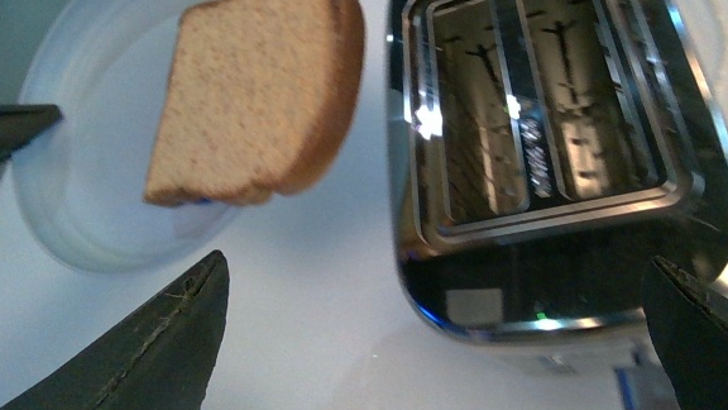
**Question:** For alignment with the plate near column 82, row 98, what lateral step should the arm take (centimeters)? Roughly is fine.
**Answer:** 22 centimeters left

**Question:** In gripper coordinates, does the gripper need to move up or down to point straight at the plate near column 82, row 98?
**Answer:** down

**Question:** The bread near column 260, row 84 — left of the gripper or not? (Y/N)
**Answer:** Y

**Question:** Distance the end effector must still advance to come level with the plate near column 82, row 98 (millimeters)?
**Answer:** 240 millimeters

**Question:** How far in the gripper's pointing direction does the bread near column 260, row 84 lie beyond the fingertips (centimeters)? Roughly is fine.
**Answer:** 15 centimeters

